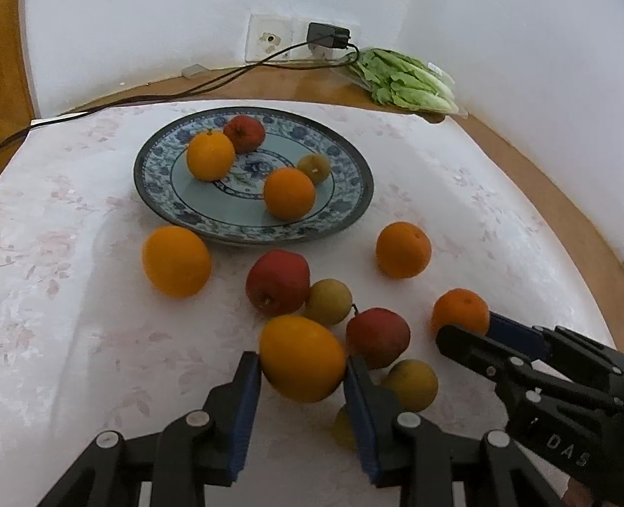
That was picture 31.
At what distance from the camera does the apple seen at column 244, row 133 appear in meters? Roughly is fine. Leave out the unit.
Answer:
0.21
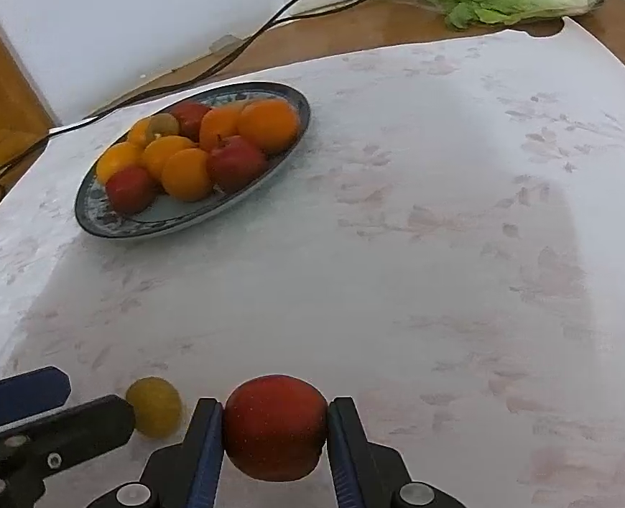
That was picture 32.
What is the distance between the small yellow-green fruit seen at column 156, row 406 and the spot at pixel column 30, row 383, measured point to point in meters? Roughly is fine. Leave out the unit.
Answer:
0.06
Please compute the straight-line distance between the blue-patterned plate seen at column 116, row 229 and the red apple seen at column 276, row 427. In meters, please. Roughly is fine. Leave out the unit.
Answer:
0.19
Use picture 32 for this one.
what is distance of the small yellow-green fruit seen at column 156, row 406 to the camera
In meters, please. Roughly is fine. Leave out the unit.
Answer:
0.15
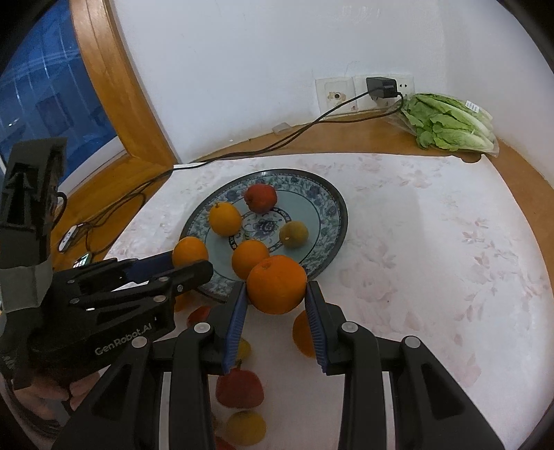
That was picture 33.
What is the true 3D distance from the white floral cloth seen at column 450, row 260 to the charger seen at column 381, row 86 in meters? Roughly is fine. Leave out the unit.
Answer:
0.35
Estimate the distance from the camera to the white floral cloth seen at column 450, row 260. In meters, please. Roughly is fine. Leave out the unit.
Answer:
0.14
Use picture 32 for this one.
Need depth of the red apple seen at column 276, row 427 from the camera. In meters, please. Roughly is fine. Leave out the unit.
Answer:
0.11
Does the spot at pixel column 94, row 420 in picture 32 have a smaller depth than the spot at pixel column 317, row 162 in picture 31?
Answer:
yep
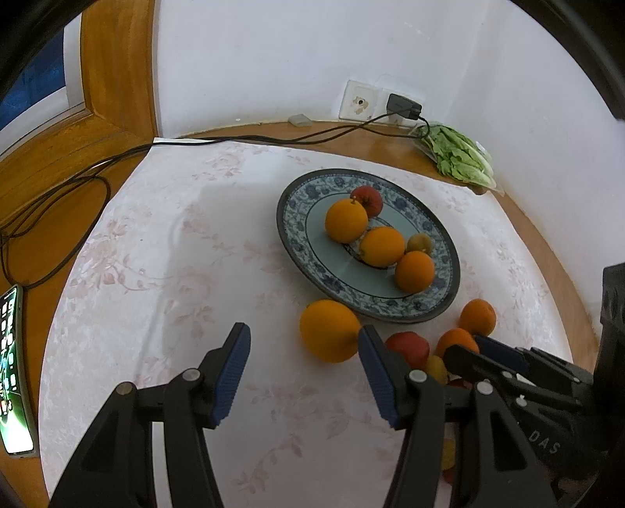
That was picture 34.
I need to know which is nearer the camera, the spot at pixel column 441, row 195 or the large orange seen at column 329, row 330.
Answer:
large orange seen at column 329, row 330
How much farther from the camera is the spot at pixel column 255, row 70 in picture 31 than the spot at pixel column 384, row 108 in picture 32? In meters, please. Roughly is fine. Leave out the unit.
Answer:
0.11
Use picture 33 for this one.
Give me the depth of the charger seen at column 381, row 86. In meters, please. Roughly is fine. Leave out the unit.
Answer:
0.30
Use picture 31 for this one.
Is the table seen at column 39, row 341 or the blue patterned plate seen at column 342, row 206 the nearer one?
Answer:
table
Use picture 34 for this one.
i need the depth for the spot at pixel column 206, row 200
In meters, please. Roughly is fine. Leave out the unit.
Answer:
0.20
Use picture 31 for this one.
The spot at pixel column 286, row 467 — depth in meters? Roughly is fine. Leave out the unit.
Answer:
0.11
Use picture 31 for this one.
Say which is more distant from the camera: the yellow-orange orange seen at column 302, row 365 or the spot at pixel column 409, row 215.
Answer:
spot at pixel column 409, row 215
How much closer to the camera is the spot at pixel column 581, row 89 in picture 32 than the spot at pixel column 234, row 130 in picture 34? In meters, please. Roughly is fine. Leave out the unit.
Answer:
0.06
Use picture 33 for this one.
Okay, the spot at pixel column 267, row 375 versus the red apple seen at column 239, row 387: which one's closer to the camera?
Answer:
red apple seen at column 239, row 387
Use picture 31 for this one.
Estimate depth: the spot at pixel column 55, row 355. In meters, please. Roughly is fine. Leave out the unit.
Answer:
0.11
